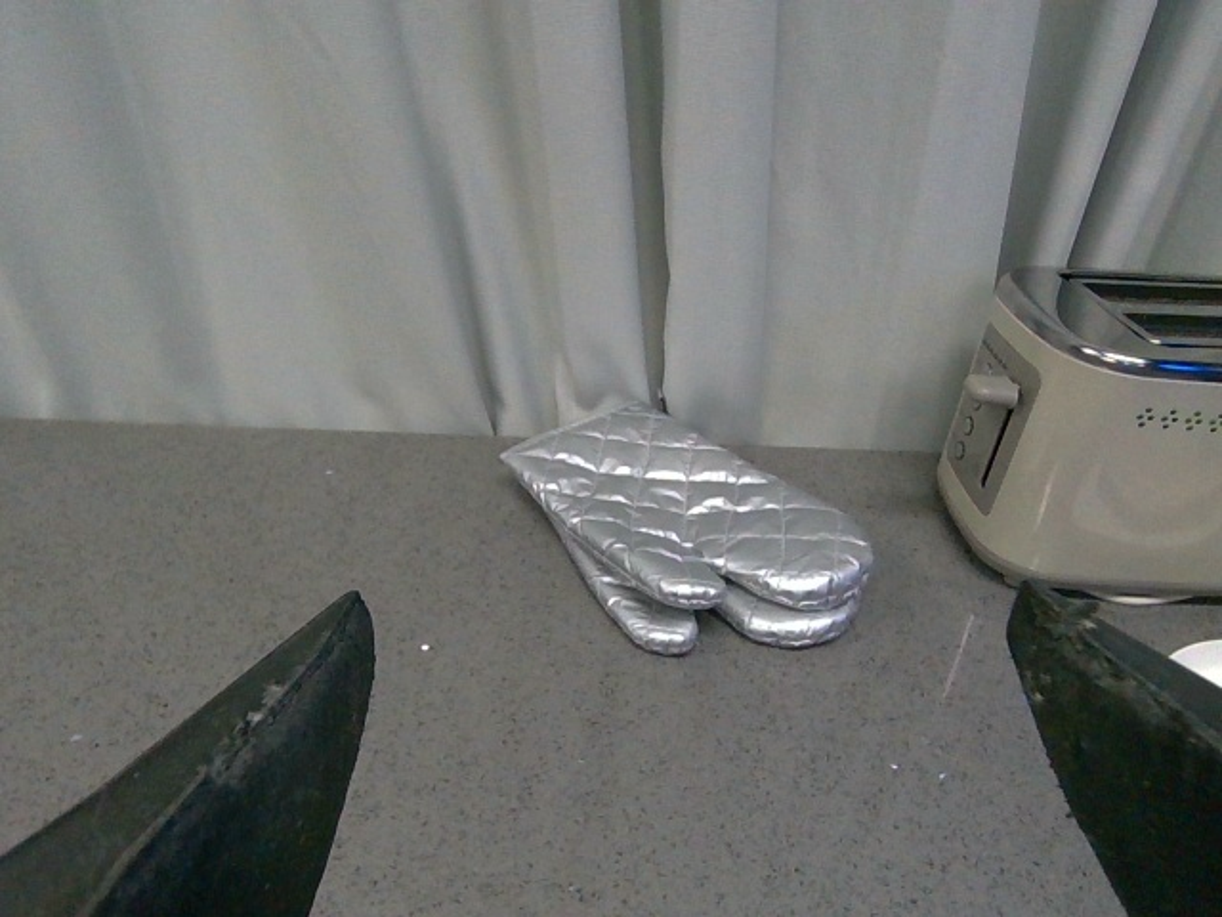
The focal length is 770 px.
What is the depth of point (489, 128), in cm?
55.7
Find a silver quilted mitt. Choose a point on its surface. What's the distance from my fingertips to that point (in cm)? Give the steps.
Where the fingertips would meet: pixel (687, 608), depth ~ 10.2 cm
Silver quilted mitt: pixel (659, 514), depth ~ 53.8 cm
Forward = object depth - fingertip depth = 53.8 - 10.2 = 43.6 cm
Right of the fingertips ~ 2.5 cm
Down from the fingertips ~ 1.3 cm
Straight-line distance = sqrt(forward**2 + right**2 + down**2) = sqrt(43.6**2 + 2.5**2 + 1.3**2) = 43.7 cm
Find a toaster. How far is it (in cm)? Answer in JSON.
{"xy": [1079, 463], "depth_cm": 46.2}
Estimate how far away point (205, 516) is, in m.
0.575
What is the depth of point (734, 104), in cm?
51.3
